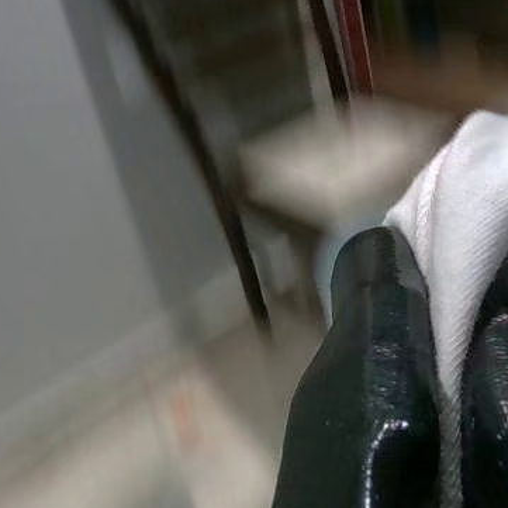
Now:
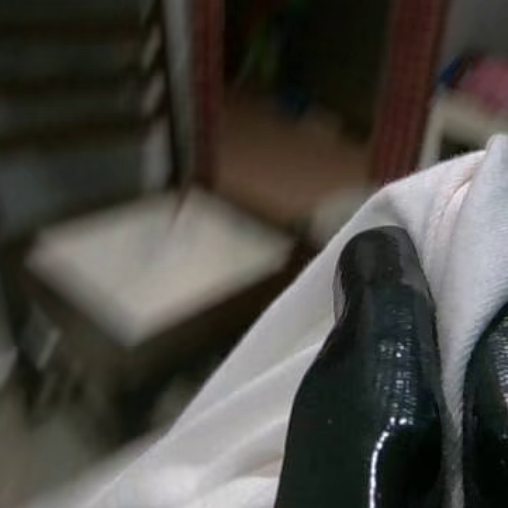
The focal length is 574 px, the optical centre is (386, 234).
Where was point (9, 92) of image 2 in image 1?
[193, 35]
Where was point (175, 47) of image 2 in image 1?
out of view
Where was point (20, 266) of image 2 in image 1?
[231, 181]
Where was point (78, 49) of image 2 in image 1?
out of view
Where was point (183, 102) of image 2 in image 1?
[332, 22]
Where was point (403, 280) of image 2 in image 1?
on the gripper
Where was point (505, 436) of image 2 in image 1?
on the gripper
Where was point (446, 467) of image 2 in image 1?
on the gripper
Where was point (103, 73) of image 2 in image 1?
[261, 6]
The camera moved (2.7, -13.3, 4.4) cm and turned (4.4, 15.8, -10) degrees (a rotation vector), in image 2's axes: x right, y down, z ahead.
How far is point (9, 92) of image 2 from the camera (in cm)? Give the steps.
Same point in image 1: (193, 35)
Lens distortion: small
With the camera's turn undone = (193, 35) rotated by (-4.4, -15.8, 10) degrees = (44, 12)
Parallax in y = 12 − 92 = -80 px
Pixels from centre = 12 − 234 = -222 px
Depth = (focal length × move down − pixels from centre × move ahead) ÷ parallax = (574 × (-13.3) − (-222) × 4.4) ÷ (-80) = (-7634.2 − (-976.8)) ÷ (-80) = -6657.4 ÷ (-80) = 83.2 cm
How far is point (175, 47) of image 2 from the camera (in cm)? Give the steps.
Same point in image 1: out of view, so can't triangulate
Depth ≈ 101.4 cm
